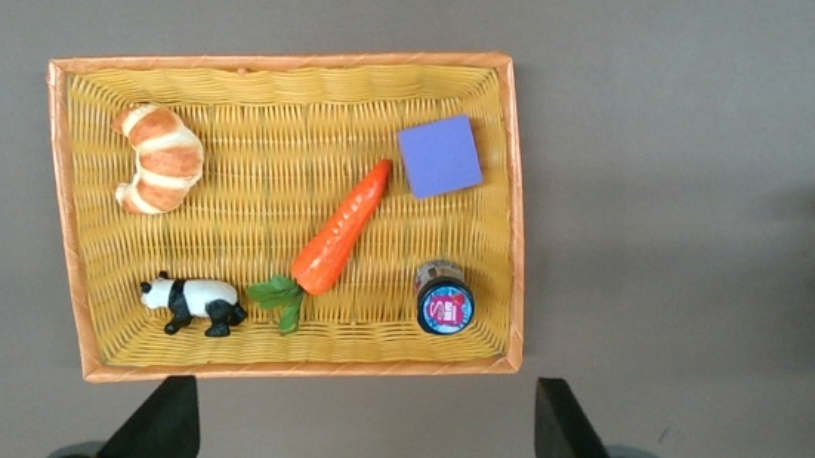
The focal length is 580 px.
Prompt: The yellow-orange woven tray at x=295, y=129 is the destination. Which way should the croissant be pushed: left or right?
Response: Right.

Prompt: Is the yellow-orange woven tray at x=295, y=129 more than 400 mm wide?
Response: No.

